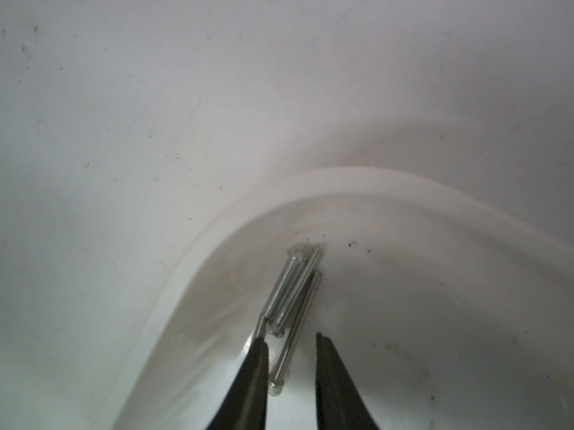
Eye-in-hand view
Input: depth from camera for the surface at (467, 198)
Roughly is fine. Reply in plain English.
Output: Somewhere near 11 cm.
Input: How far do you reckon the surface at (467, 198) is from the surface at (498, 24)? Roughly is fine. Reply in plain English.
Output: Just about 8 cm.
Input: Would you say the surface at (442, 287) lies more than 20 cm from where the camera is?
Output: no
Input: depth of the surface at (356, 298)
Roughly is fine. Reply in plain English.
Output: About 11 cm.
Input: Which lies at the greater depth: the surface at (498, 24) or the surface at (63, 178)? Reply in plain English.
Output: I'd go with the surface at (63, 178).
